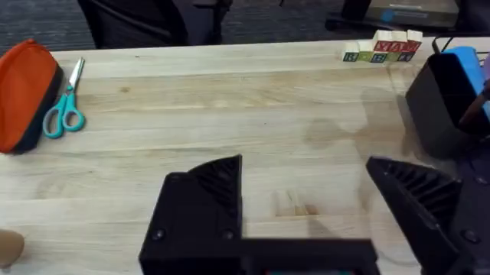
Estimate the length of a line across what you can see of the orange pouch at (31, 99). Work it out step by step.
Real size ~ 22.7 cm
Edges: (31, 40), (31, 148)
Apparent size = 148 - 40 = 108 px
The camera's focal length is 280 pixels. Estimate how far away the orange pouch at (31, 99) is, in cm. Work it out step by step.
Distance = focal length * real size / apparent size = 280 * 22.7 / 108 = 58.9 cm
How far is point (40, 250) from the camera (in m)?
0.462
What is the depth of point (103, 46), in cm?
128.0
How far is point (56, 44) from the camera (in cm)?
183.0
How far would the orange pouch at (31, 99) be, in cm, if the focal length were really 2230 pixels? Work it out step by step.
Distance = focal length * real size / apparent size = 2230 * 22.7 / 108 = 468.7 cm
